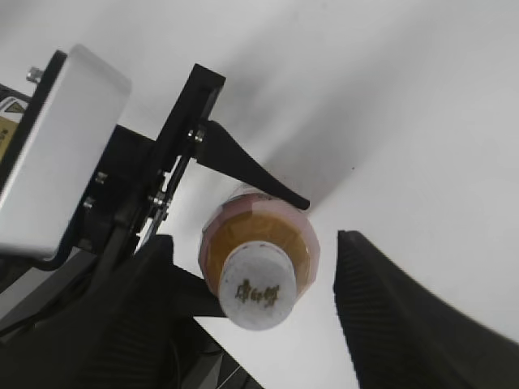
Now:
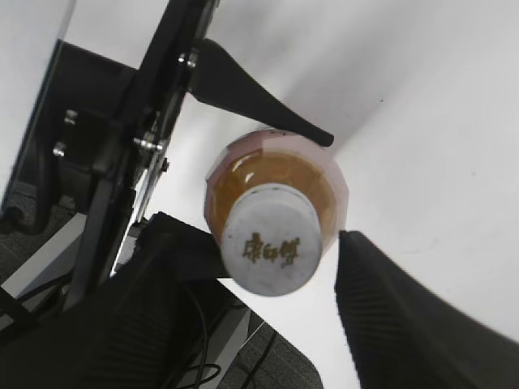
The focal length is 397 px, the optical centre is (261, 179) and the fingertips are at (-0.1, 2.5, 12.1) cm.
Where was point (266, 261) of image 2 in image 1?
[253, 302]
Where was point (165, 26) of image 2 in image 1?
[178, 108]
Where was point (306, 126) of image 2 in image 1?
[288, 193]
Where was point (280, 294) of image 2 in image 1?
[262, 329]
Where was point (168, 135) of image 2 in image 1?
[173, 192]
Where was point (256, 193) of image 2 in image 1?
[247, 248]
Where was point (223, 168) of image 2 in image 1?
[218, 224]
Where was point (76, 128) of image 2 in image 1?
[104, 186]
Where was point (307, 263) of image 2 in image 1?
[285, 305]
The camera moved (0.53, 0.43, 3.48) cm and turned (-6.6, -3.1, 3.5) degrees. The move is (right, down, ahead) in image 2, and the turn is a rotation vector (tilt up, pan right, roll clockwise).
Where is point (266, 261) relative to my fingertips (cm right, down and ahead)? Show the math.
Match in image 1: (253, 302)
Lens distortion: small
Corrected for the turn = (253, 302) rotated by (6.6, 3.1, -3.5) degrees = (280, 253)
Parallax in x = 280 - 266 = 14 px
Pixels from centre = 280 - 261 = 19 px
Depth = (focal length × move right - pixels from centre × move ahead) / parallax = (397 × 0.53 - 19 × 3.48) / 14 = (210.41 - 66.12) / 14 = 144.29 / 14 = 10.3 cm
Right of the camera = (x - centre x) × depth / focal length = (266 - 261) × 10.3 / 397 = 0.1 cm
Down from the camera = (y - centre y) × depth / focal length = (261 - 179) × 10.3 / 397 = 2.1 cm
Offset = (right, down, depth) - fingertips = (0.1, 2.1, 10.3) - (-0.1, 2.5, 12.1) = (0.2, -0.4, -1.8) cm
Is that point where the fingertips would close? maybe
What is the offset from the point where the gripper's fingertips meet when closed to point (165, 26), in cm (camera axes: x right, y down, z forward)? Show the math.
Match in image 1: (178, 108)
Lens distortion: small
Corrected for the turn = (178, 108) rotated by (6.6, 3.1, -3.5) degrees = (193, 65)
Parallax in y = 65 - 26 = 39 px
Pixels from centre = 65 - 179 = -114 px
Depth = (focal length × move down - pixels from centre × move ahead) / parallax = (397 × 0.43 - (-114) × 3.48) / 39 = (170.71 - (-396.72)) / 39 = 567.43 / 39 = 14.5 cm
Right of the camera = (x - centre x) × depth / focal length = (165 - 261) × 14.5 / 397 = -3.5 cm
Down from the camera = (y - centre y) × depth / focal length = (26 - 179) × 14.5 / 397 = -5.6 cm
Offset = (right, down, depth) - fingertips = (-3.5, -5.6, 14.5) - (-0.1, 2.5, 12.1) = (-3.4, -8.1, 2.4) cm
Is that point where the fingertips would close? no
